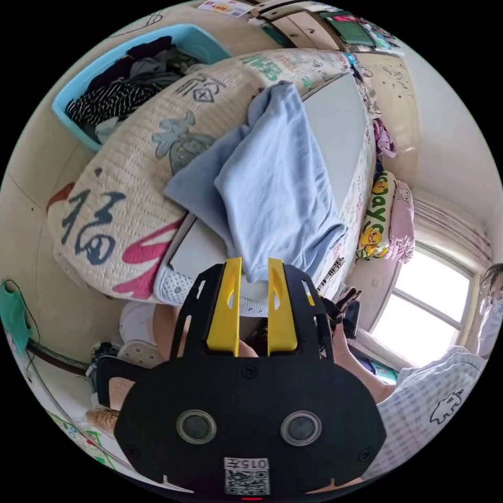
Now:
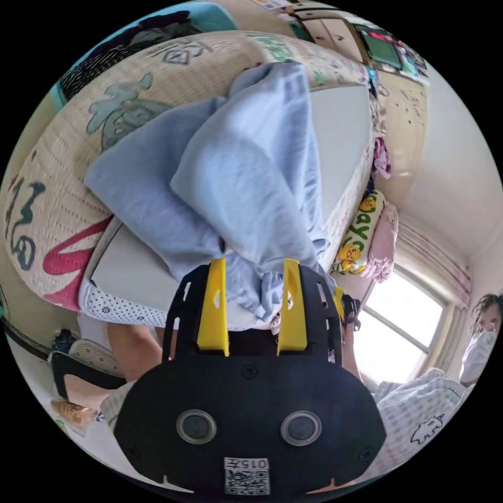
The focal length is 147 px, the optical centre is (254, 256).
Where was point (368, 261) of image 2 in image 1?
[390, 242]
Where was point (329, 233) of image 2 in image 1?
[347, 219]
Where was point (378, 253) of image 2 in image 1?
[398, 233]
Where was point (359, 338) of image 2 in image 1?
[388, 322]
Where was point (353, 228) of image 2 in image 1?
[370, 212]
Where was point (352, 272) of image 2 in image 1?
[377, 256]
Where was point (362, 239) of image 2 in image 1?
[380, 221]
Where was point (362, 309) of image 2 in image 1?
[392, 292]
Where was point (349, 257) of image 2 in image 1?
[370, 241]
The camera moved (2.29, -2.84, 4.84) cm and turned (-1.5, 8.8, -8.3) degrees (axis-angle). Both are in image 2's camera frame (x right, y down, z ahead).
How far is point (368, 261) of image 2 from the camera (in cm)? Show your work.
In image 1: (390, 242)
Lens distortion: too large to triangulate
Depth: about 109.7 cm
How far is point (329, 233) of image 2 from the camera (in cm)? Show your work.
In image 1: (347, 219)
Lens distortion: too large to triangulate
Depth: about 74.3 cm
